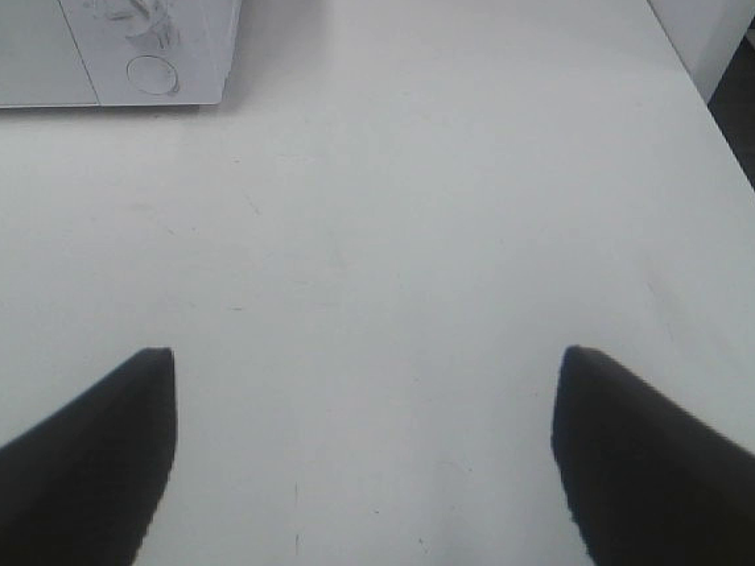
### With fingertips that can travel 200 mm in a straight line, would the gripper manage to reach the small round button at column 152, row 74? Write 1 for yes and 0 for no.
0

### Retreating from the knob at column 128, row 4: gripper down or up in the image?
down

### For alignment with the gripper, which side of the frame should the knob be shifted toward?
right

